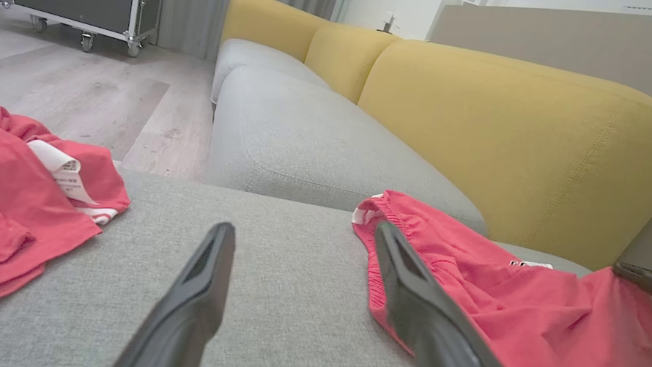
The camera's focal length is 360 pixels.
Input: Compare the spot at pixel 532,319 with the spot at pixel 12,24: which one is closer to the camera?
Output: The spot at pixel 532,319.
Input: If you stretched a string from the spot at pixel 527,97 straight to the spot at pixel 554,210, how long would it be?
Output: Roughly 27.0 cm.
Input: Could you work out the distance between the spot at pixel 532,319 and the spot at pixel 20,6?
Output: Roughly 276.4 cm.
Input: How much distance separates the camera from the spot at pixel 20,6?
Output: Roughly 193.4 cm.
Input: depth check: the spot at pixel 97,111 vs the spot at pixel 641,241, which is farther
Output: The spot at pixel 97,111.
